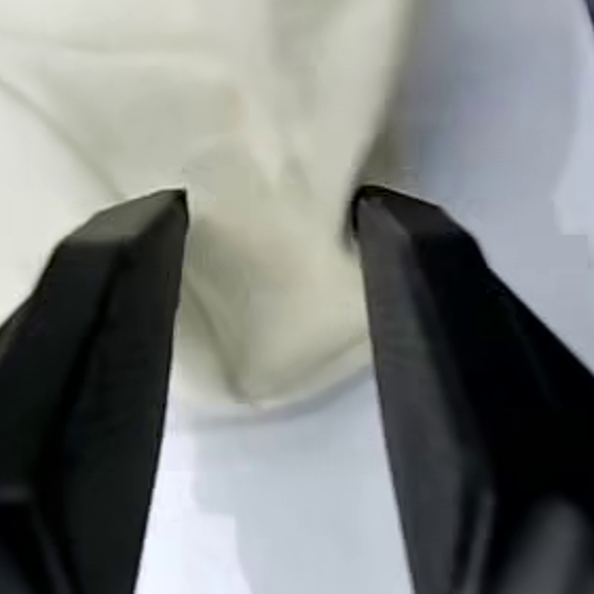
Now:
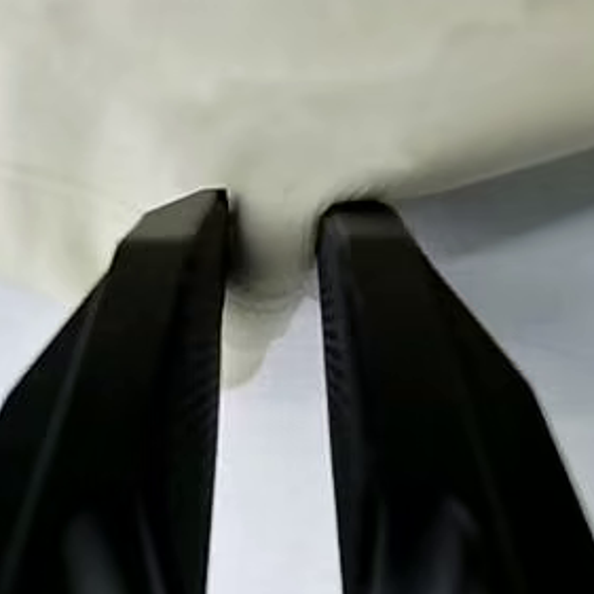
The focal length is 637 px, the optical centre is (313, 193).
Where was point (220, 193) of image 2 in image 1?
on the gripper
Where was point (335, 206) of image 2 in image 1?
on the gripper
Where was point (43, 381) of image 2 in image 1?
on the gripper
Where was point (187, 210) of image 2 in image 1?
on the gripper
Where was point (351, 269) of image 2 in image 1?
on the gripper
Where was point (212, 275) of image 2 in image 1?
on the gripper
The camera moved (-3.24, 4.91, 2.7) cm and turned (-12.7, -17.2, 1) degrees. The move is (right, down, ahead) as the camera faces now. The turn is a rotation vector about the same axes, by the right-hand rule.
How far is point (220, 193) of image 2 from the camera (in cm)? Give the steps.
In image 1: it moves with the camera, so can't triangulate
Estimated depth ≈ 8.6 cm
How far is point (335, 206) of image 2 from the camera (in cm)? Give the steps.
In image 1: it moves with the camera, so can't triangulate
Estimated depth ≈ 8.4 cm
